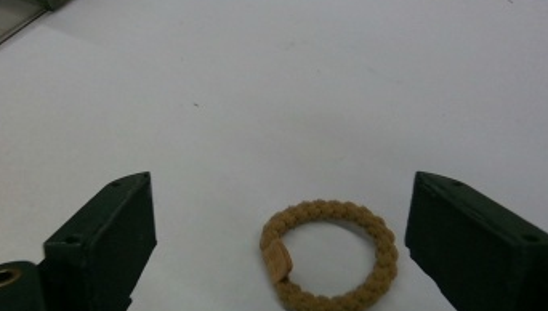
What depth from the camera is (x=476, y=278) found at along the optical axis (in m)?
0.075

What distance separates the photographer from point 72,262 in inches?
2.35

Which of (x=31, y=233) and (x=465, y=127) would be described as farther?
(x=465, y=127)

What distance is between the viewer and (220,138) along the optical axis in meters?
0.191

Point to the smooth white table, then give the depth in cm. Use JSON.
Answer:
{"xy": [297, 79], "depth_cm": 22.1}

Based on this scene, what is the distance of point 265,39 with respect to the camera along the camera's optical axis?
9.66 inches

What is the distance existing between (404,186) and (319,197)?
43 millimetres

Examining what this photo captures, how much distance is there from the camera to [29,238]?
0.505 ft

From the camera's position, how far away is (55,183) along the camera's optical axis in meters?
0.172

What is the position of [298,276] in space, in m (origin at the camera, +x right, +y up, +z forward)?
(0.010, -0.051, 0.147)

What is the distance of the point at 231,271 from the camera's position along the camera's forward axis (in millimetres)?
147

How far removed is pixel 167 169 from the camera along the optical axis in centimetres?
17.8

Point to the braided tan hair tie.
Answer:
(329,260)

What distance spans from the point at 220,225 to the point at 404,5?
219 millimetres

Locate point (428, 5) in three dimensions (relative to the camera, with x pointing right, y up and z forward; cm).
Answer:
(11.5, 11.2, 27.1)

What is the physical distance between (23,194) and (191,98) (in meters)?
0.104

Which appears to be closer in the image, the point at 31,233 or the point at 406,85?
the point at 31,233

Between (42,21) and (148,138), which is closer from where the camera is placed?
(148,138)
